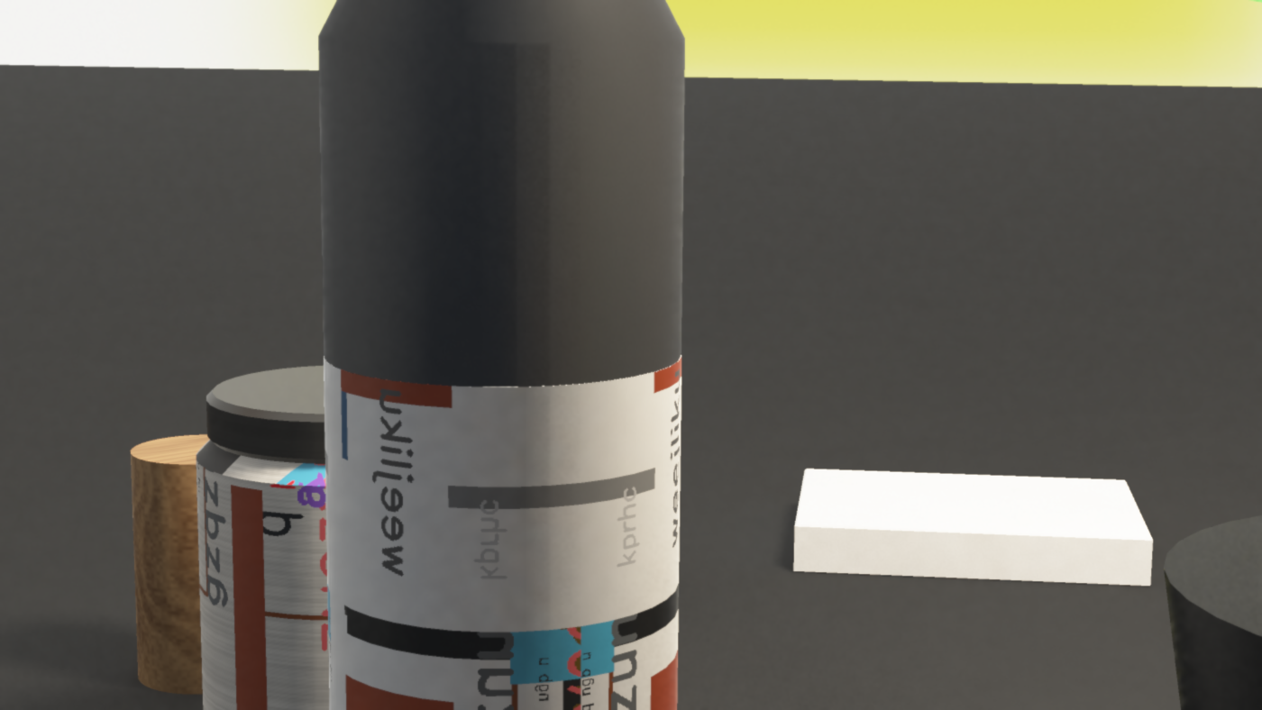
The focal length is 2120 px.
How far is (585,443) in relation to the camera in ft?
1.60

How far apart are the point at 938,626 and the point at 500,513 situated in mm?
372

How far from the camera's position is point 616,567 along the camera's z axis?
0.50 meters

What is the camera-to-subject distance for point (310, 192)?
7.935 ft

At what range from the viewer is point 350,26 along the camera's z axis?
0.48 meters

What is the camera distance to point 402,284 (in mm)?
482

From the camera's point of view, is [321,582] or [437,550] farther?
[321,582]

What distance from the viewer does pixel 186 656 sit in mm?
733

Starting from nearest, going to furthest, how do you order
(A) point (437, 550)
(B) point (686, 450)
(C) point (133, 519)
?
(A) point (437, 550)
(C) point (133, 519)
(B) point (686, 450)

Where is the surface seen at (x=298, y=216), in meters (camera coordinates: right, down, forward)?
(-0.342, -0.142, 2.177)

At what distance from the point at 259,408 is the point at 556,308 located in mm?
167

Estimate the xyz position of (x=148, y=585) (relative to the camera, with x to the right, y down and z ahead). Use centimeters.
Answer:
(-16.8, 8.0, 73.5)

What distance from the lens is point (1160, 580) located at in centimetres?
88.5

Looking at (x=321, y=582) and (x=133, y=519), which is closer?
(x=321, y=582)

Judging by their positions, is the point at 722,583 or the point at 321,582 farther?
the point at 722,583

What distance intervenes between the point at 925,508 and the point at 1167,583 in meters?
0.47

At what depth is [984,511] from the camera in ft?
3.00

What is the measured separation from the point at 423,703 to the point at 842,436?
0.68 metres

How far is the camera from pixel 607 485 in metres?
0.49

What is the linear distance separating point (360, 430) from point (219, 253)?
4.681 feet

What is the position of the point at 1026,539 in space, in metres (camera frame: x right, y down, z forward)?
(0.164, 0.076, 0.877)

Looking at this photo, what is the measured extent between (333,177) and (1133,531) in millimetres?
491

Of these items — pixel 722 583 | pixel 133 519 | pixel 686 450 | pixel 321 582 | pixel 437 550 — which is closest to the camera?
pixel 437 550
